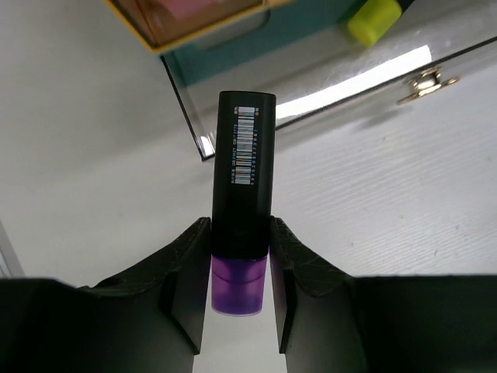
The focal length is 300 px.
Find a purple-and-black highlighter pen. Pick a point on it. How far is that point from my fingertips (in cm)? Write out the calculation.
Where the fingertips would meet: at (238, 224), depth ~ 14.9 cm
Purple-and-black highlighter pen: at (247, 113), depth ~ 12.3 cm
Forward = object depth - fingertip depth = 12.3 - 14.9 = -2.6 cm
Right of the fingertips ~ 0.4 cm
Down from the fingertips ~ -4.8 cm
Straight-line distance = sqrt(forward**2 + right**2 + down**2) = sqrt((-2.6)**2 + 0.4**2 + (-4.8)**2) = 5.5 cm
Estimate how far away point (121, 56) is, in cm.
25.2
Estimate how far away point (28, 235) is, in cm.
26.5
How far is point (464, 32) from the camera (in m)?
0.249
